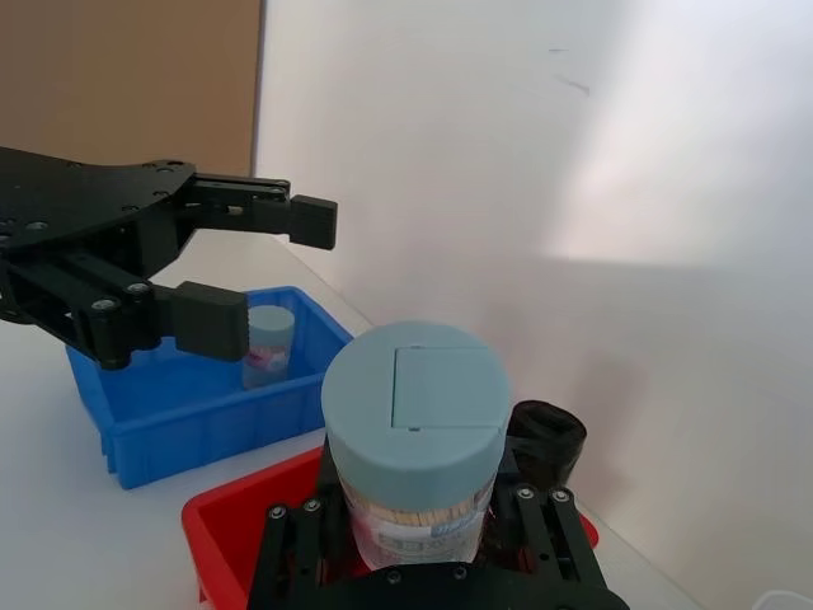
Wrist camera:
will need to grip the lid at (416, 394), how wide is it 4.4 cm.
